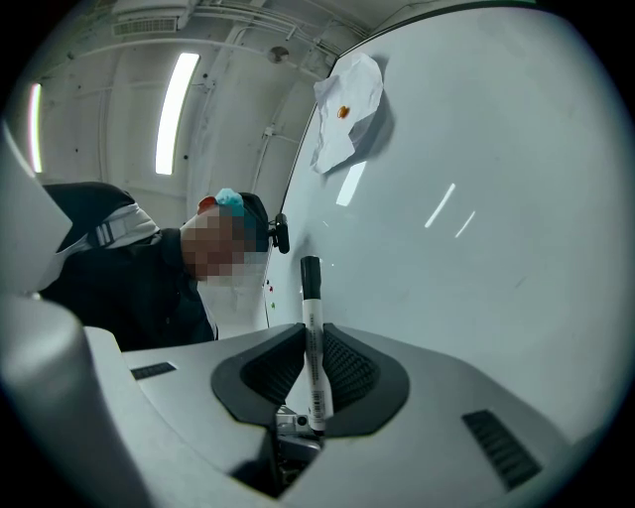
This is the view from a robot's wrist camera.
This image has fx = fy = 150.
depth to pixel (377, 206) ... 202 millimeters
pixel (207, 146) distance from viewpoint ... 1445 millimeters
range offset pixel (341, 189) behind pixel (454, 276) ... 165 millimeters
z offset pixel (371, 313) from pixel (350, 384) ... 129 millimeters
